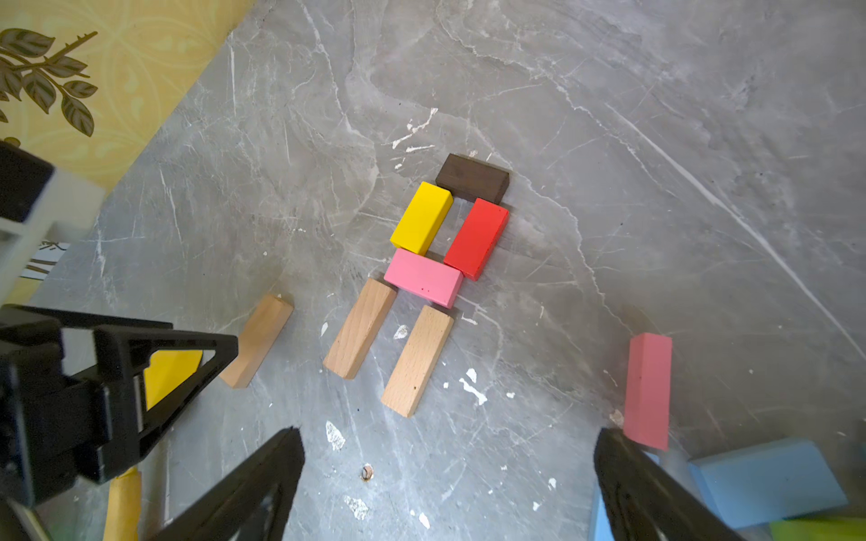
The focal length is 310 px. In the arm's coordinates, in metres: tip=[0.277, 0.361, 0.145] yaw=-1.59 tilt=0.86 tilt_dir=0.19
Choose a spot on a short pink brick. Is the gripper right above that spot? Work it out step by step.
Short pink brick: at (647, 384)
Where the gripper would land: (486, 420)
Error right in the image ≈ 0.099 m
Error up in the image ≈ 0.022 m
Image right, in the arm's axes = (cos(yaw), sin(yaw)) = (cos(-1.59), sin(-1.59)) = (-0.019, -1.000)
Image up, in the arm's axes = (-sin(yaw), cos(yaw)) = (1.000, -0.019)
Move = error right * image right + error up * image up = 0.099 * (-0.019, -1.000) + 0.022 * (1.000, -0.019) = (0.020, -0.099) m
Target = tip + move = (0.277, 0.361) + (0.020, -0.099) = (0.297, 0.262) m
Length of the move = sqrt(0.020^2 + (-0.099)^2) = 0.101 m
Lined up (within 0.02 m)? 0.101 >= 0.02, so no
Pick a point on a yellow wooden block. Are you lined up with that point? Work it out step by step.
Yellow wooden block: at (425, 213)
Where the gripper would land: (486, 420)
Error right in the image ≈ -0.044 m
Error up in the image ≈ 0.152 m
Image right, in the arm's axes = (cos(yaw), sin(yaw)) = (cos(-1.59), sin(-1.59)) = (-0.019, -1.000)
Image up, in the arm's axes = (-sin(yaw), cos(yaw)) = (1.000, -0.019)
Move = error right * image right + error up * image up = -0.044 * (-0.019, -1.000) + 0.152 * (1.000, -0.019) = (0.153, 0.041) m
Target = tip + move = (0.277, 0.361) + (0.153, 0.041) = (0.430, 0.402) m
Length of the move = sqrt(0.153^2 + 0.041^2) = 0.158 m
Lined up (within 0.02 m)? 0.158 >= 0.02, so no
